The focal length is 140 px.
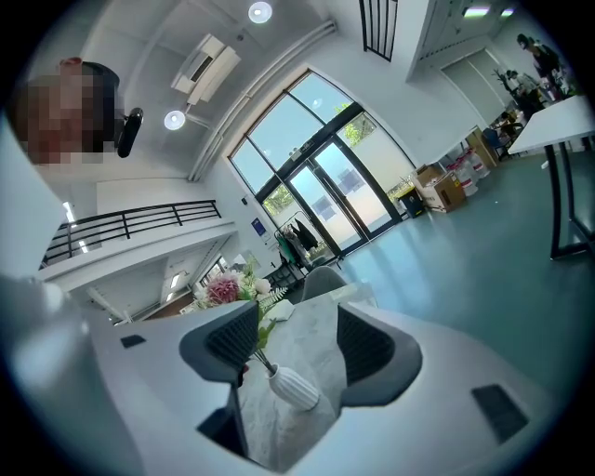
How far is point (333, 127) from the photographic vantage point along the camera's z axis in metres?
2.70

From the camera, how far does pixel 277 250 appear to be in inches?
144.63

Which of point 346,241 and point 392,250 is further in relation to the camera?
point 346,241

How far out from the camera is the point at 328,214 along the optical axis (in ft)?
10.88

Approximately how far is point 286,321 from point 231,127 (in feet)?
15.92

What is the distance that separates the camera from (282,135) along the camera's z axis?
322.3 centimetres

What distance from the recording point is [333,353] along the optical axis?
12.86 inches

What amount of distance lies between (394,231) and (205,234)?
4372 millimetres

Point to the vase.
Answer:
(292,387)

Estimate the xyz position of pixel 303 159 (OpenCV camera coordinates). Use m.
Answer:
(0.135, -1.874, 3.174)

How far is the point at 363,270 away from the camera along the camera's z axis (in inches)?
84.52

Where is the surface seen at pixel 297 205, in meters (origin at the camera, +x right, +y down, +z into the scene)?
(-0.025, -0.773, 3.536)

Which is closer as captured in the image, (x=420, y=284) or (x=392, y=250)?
(x=420, y=284)

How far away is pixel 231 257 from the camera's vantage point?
4468 millimetres

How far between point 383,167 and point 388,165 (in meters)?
0.12

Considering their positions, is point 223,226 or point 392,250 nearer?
point 392,250

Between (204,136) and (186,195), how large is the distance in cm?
205.5

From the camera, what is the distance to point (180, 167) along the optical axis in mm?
3571
